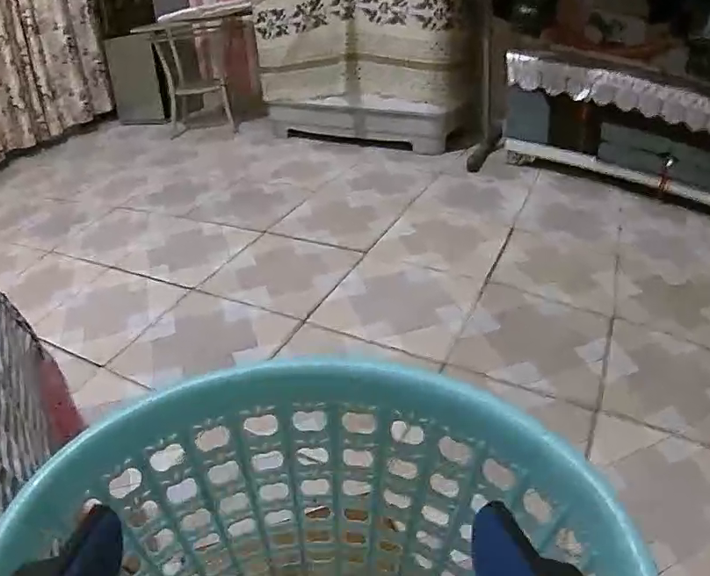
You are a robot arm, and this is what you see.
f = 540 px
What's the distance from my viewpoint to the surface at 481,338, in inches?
41.9
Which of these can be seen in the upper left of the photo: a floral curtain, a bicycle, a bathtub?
A floral curtain
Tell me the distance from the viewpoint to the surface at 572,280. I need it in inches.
49.0
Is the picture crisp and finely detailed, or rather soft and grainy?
Rather soft and grainy
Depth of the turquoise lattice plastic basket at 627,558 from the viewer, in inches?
6.3
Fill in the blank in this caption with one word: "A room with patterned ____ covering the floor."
Tiles
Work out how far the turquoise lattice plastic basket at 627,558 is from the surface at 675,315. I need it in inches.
46.2
